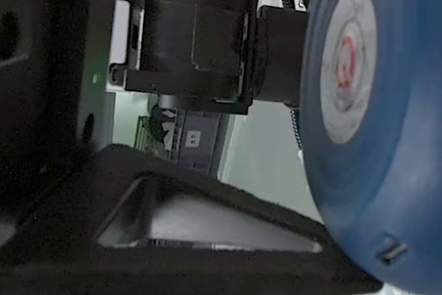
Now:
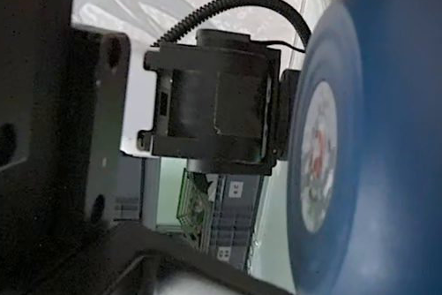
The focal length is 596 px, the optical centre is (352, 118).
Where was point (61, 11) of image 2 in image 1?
out of view
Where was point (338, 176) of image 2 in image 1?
[378, 81]
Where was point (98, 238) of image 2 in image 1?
[89, 160]
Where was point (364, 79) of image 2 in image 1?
out of view
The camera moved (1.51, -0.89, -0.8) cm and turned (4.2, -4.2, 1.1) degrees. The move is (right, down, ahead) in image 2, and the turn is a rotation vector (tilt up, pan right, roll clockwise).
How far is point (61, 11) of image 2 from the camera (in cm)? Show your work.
Match in image 1: out of view, so can't triangulate
Depth by eye ≈ 14.0 cm
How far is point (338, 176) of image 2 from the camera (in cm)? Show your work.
Match in image 1: (378, 81)
Lens distortion: small
Without the rotation = (378, 81) rotated by (-4.2, 4.2, -1.1) degrees = (422, 124)
Disparity in x = 422 − 338 = 84 px
Pixels from centre = 422 − 352 = 70 px
Depth = (focal length × move right − pixels from centre × move ahead) ÷ disparity = (596 × 1.51 − 70 × (-0.8)) ÷ 84 = (899.96 − (-56)) ÷ 84 = 955.96 ÷ 84 = 11.4 cm
